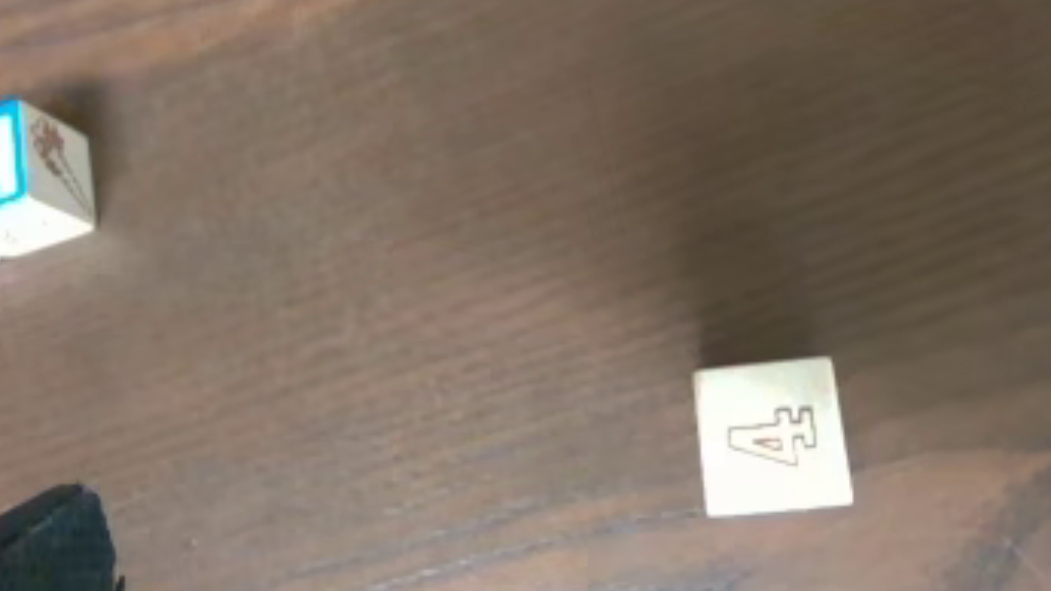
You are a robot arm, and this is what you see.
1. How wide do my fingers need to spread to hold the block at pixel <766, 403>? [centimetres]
2.9 cm
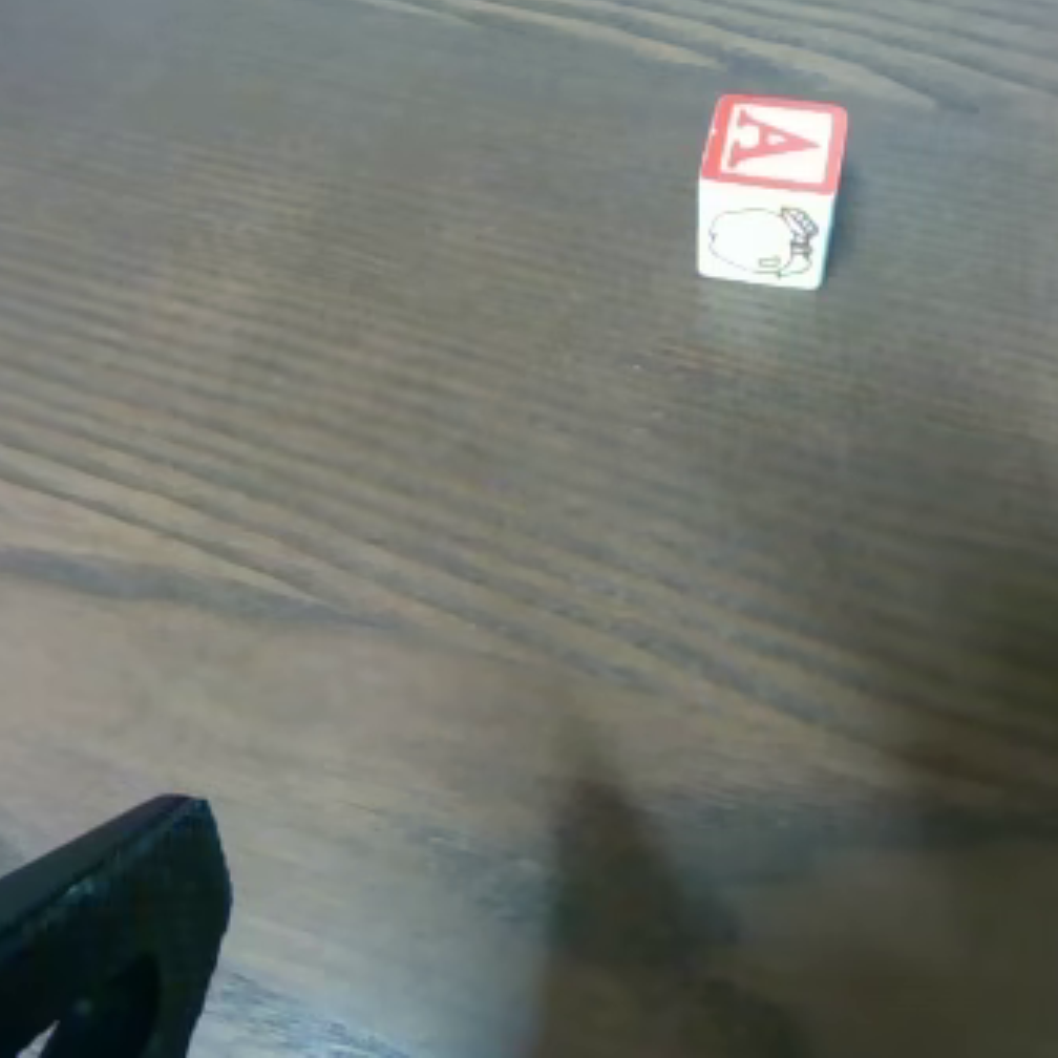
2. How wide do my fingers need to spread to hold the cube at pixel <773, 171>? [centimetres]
3.0 cm
